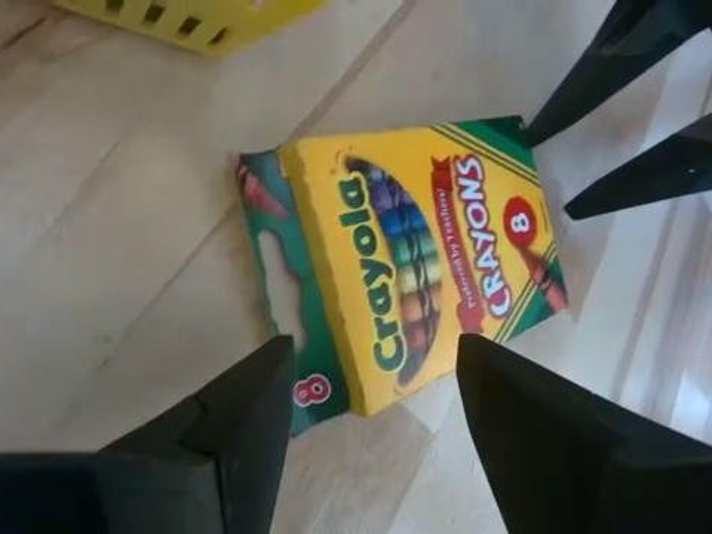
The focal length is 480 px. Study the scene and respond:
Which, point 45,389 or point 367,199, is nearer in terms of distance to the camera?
point 45,389

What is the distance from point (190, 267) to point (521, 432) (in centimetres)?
7.5

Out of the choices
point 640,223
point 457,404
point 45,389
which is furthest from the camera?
point 640,223

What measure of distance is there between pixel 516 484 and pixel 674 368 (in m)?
0.204

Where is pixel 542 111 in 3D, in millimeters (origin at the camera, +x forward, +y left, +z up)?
(179, -68, 57)

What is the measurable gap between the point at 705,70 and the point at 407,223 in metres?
0.289

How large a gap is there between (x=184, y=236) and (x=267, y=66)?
0.050 metres

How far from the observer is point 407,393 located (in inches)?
4.89

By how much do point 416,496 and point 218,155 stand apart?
0.352ft

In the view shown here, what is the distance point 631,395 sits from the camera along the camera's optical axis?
0.213 metres

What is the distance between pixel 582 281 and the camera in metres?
0.199

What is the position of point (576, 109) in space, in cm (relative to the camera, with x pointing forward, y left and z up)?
(17.2, -7.7, 5.6)

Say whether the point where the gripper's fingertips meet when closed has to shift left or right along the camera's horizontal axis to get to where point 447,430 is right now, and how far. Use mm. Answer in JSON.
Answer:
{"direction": "right", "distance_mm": 22}

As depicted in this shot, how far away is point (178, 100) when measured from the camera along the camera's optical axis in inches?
4.27

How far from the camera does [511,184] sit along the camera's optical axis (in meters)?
0.161

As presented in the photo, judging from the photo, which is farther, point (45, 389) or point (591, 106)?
point (591, 106)

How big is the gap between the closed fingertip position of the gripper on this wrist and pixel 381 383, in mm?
14

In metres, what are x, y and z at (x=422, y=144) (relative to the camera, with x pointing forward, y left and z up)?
(0.139, -0.019, 0.035)

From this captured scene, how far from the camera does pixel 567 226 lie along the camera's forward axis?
0.197 metres

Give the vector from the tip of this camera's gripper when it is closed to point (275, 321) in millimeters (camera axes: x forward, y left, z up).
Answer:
(2, 25, 8)

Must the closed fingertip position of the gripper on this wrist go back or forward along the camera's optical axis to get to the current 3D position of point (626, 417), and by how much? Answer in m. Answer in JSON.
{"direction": "back", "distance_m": 0.041}

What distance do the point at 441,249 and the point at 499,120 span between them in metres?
0.057

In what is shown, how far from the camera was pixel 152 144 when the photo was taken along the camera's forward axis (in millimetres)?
104

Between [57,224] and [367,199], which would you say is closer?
[57,224]

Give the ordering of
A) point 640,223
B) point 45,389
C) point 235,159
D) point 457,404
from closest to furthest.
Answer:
point 45,389, point 235,159, point 457,404, point 640,223

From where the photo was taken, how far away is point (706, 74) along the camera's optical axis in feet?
1.003

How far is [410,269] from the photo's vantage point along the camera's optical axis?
13.0cm
